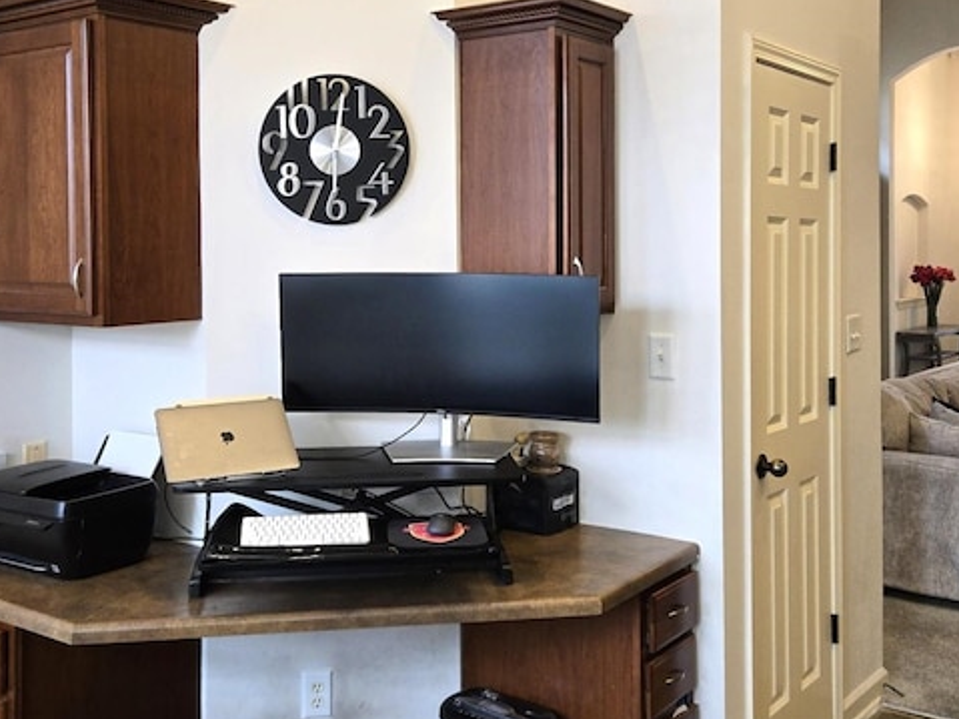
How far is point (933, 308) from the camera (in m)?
8.984
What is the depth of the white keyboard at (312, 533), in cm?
248.2
